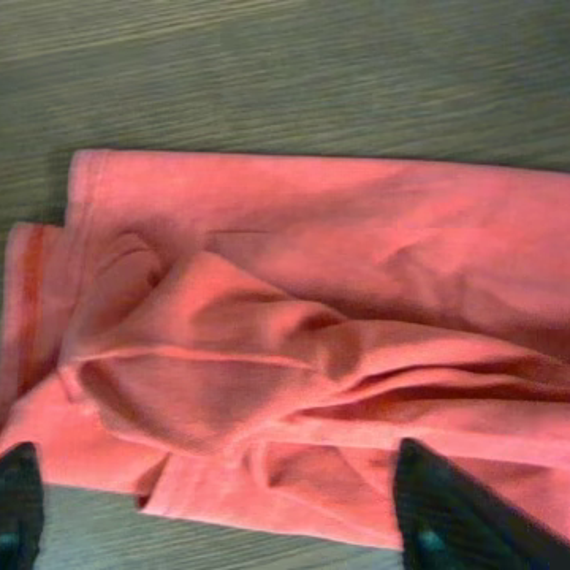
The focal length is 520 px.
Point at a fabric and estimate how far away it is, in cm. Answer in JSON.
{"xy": [281, 311], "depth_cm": 19.4}
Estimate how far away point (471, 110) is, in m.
0.232
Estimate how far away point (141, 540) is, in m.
0.225
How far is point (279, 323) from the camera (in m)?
0.192
